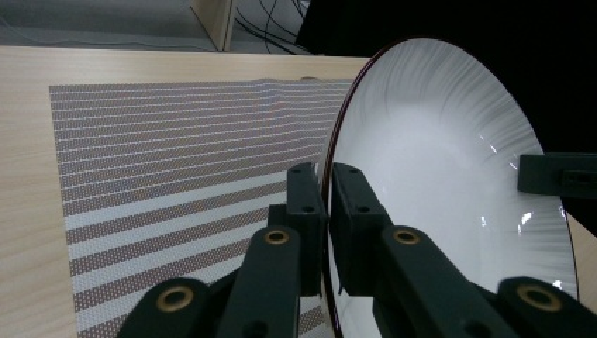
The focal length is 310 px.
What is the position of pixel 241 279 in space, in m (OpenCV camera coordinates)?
(-0.011, 0.021, 0.057)

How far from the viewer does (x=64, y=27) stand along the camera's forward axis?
1.422 meters

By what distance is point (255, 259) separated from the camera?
0.062 metres

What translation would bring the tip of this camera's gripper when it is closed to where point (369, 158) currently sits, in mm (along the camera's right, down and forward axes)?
(28, -13, 47)

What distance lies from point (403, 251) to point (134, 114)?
0.302m

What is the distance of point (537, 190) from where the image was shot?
0.190 meters

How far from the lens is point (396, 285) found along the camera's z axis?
60 mm

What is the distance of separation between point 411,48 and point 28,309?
0.821ft

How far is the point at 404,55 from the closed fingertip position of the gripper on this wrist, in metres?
0.086

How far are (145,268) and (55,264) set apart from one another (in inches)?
2.04

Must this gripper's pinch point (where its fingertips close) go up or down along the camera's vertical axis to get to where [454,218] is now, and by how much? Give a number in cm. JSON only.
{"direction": "down", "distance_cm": 2.3}

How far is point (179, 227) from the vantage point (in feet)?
0.760

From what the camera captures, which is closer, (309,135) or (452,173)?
(452,173)

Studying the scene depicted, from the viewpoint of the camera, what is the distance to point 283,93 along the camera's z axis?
0.402 m

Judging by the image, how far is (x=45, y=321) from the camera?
0.170 meters

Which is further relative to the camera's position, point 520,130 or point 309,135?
point 309,135

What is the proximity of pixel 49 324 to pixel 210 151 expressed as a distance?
17.1 centimetres

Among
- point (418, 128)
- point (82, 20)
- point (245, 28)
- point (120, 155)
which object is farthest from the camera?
point (245, 28)

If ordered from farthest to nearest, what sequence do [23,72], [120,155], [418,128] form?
1. [23,72]
2. [120,155]
3. [418,128]

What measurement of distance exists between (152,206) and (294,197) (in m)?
0.190

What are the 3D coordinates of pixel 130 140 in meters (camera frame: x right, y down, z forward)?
(-0.151, -0.026, 0.273)

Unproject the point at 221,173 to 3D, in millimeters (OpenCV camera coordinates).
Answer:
(-70, 4, 279)

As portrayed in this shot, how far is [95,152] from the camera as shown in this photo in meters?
0.252

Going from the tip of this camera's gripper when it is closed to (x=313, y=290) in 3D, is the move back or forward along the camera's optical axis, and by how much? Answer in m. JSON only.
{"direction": "back", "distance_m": 0.036}

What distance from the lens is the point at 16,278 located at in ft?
0.586

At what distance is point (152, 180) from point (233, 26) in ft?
6.081

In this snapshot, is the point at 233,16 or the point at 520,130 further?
the point at 233,16
